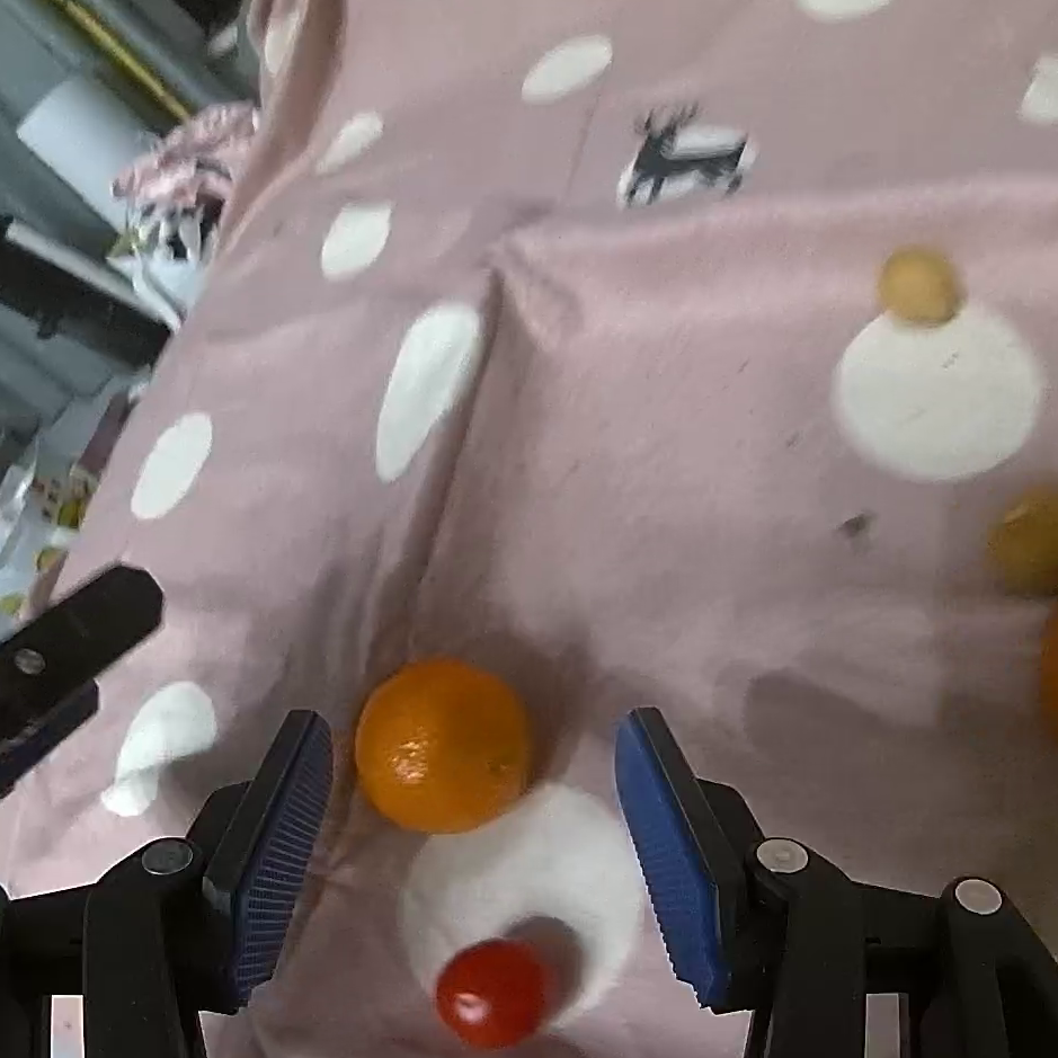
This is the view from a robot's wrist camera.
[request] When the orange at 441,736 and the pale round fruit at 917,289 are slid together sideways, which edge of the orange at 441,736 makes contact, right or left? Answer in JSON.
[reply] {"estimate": "right"}
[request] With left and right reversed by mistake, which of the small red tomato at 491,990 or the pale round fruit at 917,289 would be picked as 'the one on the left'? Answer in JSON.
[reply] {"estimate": "the pale round fruit"}
